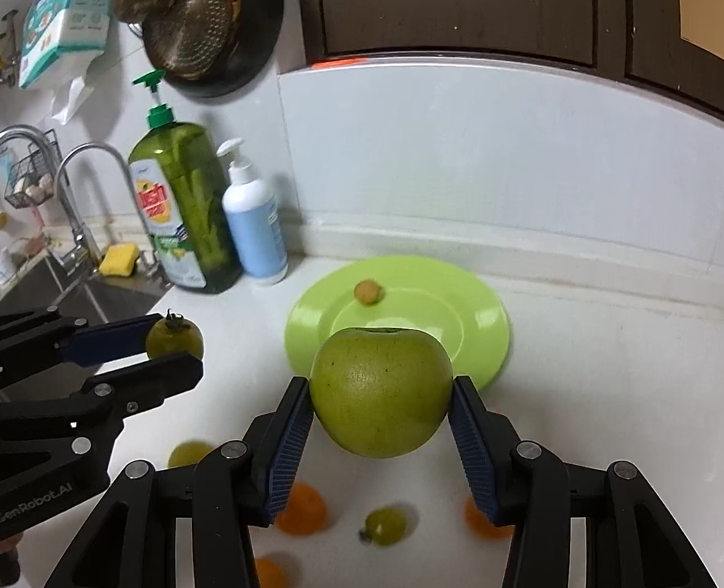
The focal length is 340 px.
- Where along the depth axis is point (375,282), counting from the camera (cm)? Just the number.
= 37.3
- Need depth of point (263,549) from the camera. Use cm. Just the number.
= 19.0
- Tell me the distance from the viewpoint to point (178,27). Use cm. Just the number.
= 26.9
- how far away is point (398,459) from the camera in this shot
Use cm. Just the number.
= 24.2
- Give the depth of point (422,557) relative to the camera. Use cm. Just the number.
= 18.0
- Can you tell how far point (660,235) is from the camera (cm)? Just the number.
= 29.9
- What's the as-the-crow-flies distance from point (422,557) to point (398,459) (cm)? Just the number.
= 8.1
- Report the depth value at point (365,357). Use cm. Just the number.
= 10.3
